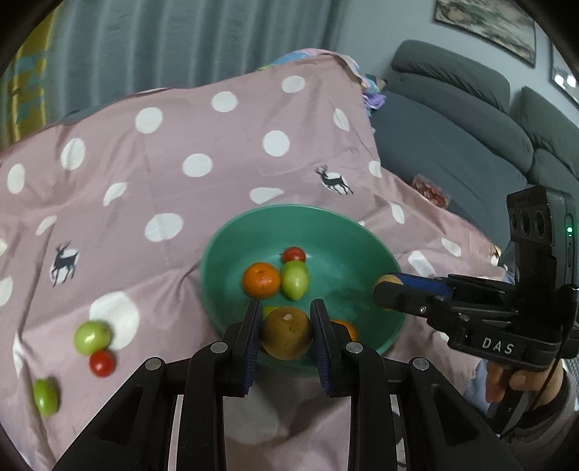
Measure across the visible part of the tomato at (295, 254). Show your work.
True size ≈ 3.1 cm
Opposite edges: (281, 254), (305, 254)
Size in pixels = 305 - 281 = 24 px
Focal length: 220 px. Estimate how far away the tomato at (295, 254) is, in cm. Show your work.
Depth = focal length · true size / size in pixels = 220 · 3.1 / 24 = 28.4 cm
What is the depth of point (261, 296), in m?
0.244
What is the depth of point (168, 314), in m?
0.214
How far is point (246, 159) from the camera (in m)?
0.500
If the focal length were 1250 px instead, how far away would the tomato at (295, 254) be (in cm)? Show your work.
Depth = focal length · true size / size in pixels = 1250 · 3.1 / 24 = 161.5 cm
